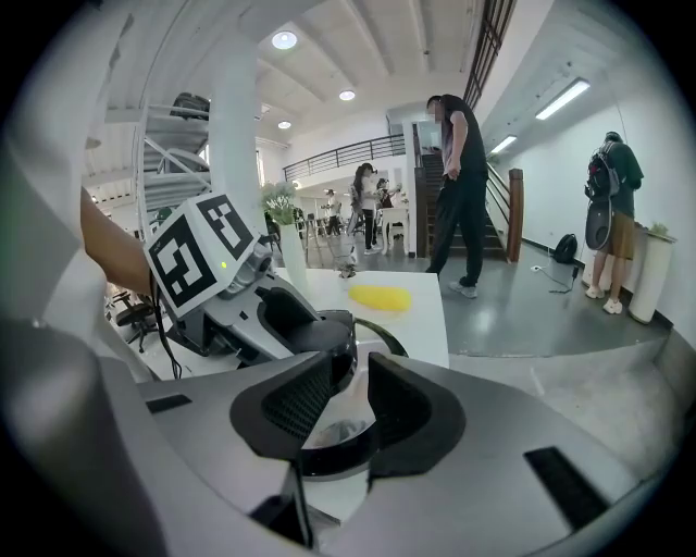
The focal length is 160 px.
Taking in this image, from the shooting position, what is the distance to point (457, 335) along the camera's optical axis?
3.008 feet

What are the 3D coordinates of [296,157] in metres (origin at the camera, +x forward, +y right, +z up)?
(6.625, -2.525, 5.413)

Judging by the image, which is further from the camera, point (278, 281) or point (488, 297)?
point (488, 297)

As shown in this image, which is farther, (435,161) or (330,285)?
(435,161)

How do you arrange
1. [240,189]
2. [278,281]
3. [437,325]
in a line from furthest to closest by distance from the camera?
[240,189], [437,325], [278,281]

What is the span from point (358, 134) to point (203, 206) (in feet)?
25.778

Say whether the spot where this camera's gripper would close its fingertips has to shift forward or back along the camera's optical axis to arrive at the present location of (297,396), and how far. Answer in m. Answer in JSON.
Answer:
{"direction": "back", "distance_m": 0.033}

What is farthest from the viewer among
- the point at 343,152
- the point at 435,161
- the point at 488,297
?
the point at 343,152

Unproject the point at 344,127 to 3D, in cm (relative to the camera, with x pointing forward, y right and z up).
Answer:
(561.4, -24.4, 608.1)

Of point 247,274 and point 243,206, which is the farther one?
point 243,206

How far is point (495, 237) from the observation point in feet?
6.761

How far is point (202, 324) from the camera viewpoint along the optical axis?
0.329 ft

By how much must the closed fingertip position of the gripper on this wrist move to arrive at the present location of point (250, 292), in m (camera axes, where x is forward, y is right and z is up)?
(0.041, -0.091, 0.033)

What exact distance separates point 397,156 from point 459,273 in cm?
567.7

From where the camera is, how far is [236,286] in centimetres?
12.4

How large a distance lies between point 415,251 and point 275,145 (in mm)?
8168

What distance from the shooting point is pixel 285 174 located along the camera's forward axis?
7.029m

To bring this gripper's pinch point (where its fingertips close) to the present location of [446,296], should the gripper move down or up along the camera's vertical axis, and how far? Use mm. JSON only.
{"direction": "down", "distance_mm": 166}

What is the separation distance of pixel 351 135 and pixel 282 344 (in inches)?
313.23

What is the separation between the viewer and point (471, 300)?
3.966 feet

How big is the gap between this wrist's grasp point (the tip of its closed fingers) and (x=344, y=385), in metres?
0.090

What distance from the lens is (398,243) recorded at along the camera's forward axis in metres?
3.425

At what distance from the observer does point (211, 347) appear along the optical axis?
0.130 metres

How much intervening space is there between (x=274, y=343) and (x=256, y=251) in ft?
0.289

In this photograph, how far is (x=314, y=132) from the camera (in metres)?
5.970

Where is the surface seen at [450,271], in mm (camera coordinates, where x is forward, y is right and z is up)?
(1792, 1207, 8)

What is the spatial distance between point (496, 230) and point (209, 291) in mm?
3306
